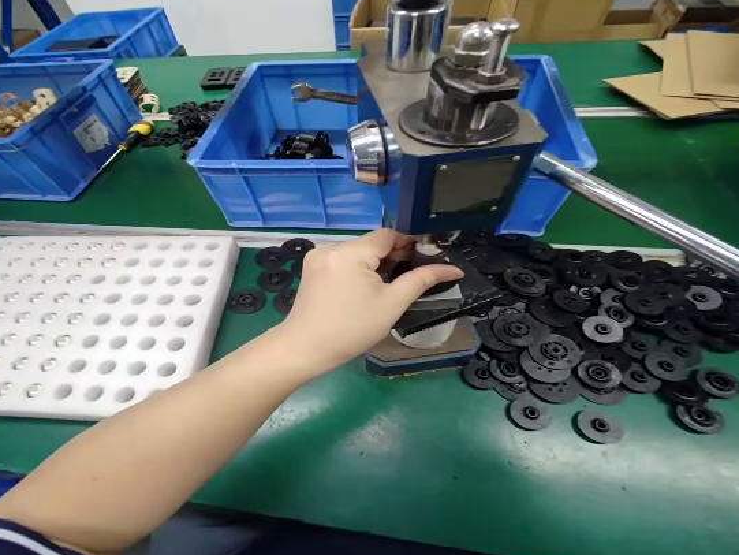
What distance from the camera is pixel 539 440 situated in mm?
453

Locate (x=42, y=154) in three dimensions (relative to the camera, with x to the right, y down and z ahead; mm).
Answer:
(-556, -277, 646)

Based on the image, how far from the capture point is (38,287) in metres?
0.541

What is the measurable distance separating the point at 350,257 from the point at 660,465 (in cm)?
40.8

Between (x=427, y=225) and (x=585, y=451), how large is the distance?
1.204ft

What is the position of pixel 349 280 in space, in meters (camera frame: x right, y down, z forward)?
(-0.014, 0.002, 0.267)

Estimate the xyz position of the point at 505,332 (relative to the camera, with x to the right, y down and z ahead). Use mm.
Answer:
(147, 78, 504)

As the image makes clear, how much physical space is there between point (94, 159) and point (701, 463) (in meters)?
1.053

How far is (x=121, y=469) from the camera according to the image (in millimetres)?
241

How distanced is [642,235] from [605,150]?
0.893 ft

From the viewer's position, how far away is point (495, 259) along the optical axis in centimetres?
56.2

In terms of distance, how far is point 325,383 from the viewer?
1.580ft

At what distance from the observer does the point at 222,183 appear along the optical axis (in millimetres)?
563

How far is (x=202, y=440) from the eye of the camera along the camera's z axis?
0.842 feet

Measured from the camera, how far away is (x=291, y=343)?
26.2 cm

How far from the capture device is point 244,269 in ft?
1.956
